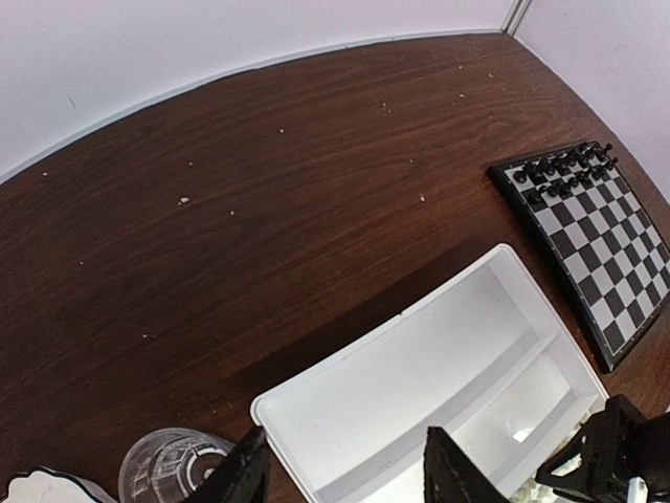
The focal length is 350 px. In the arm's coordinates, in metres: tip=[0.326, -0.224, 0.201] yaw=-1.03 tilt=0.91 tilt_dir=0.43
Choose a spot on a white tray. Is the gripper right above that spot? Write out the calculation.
White tray: at (479, 362)
Spot straight below the gripper: (314, 434)
Offset right in the picture ≈ 0.150 m
Offset up in the picture ≈ 0.062 m
Picture right, in the arm's axes = (cos(yaw), sin(yaw)) = (cos(-1.03), sin(-1.03)) = (0.515, -0.857)
Picture up, in the arm's axes = (-sin(yaw), cos(yaw)) = (0.857, 0.515)
Move = offset right × picture right + offset up × picture up = 0.150 × (0.515, -0.857) + 0.062 × (0.857, 0.515) = (0.130, -0.097) m
New position = tip + move = (0.326, -0.224) + (0.130, -0.097) = (0.456, -0.321) m
Length of the move = √(0.130² + (-0.097)²) = 0.162 m
Lined up (within 0.02 m)? 0.162 ≥ 0.02, so no
